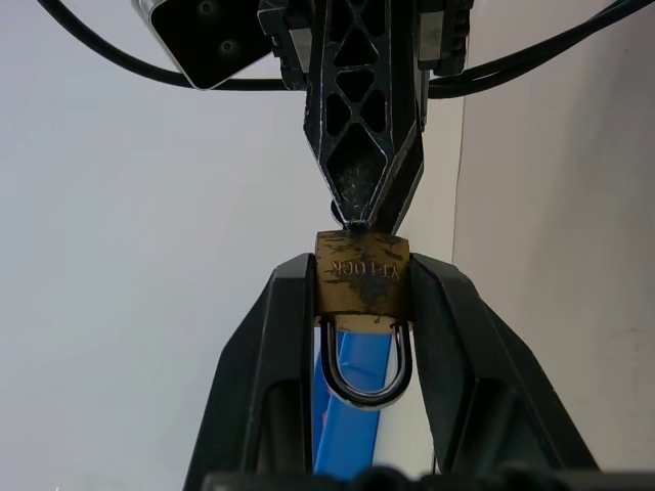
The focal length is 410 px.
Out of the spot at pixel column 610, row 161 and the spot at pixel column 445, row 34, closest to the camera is the spot at pixel column 445, row 34.
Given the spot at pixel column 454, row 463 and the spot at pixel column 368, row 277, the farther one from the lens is the spot at pixel column 368, row 277.
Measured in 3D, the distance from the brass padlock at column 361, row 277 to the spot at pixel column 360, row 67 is 0.051m.
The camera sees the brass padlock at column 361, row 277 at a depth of 0.092m.
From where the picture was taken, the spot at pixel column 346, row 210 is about 0.098m away.
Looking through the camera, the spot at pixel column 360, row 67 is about 0.098m away.
